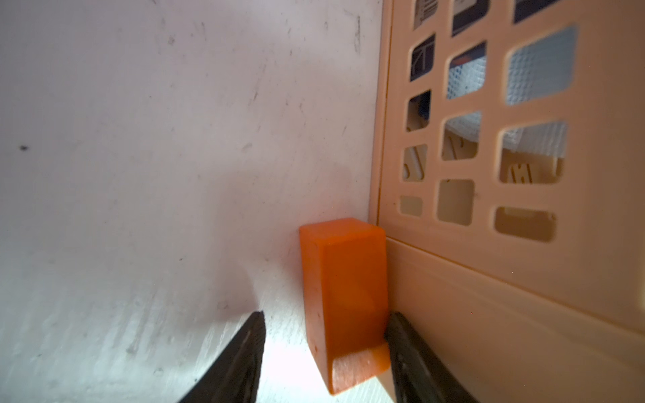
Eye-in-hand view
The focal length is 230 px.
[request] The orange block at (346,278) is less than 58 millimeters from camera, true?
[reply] No.
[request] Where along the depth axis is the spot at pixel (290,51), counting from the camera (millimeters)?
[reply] 102 millimeters.
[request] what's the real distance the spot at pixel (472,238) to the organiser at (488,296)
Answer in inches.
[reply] 0.6 inches.
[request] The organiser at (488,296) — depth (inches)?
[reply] 2.5 inches.
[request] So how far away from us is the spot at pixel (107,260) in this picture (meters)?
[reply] 0.083 meters.
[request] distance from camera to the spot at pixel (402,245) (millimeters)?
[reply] 97 millimeters.
